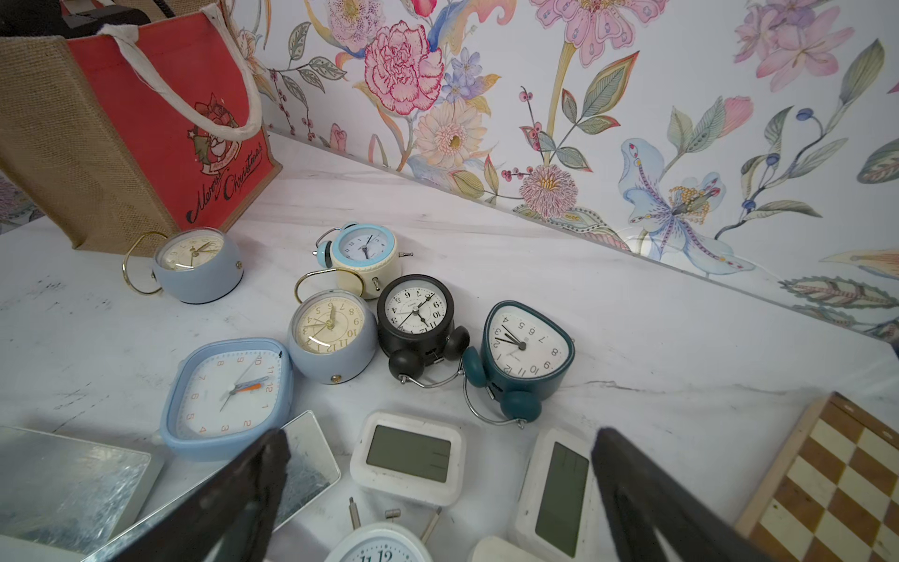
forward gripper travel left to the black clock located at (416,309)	21.8 cm
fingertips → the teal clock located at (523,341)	22.0 cm
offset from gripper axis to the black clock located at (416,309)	left 2.7 cm; down 9.6 cm
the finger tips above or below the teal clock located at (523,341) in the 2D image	below
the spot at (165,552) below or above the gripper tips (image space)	below
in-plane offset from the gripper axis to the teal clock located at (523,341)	right 7.9 cm; down 10.3 cm
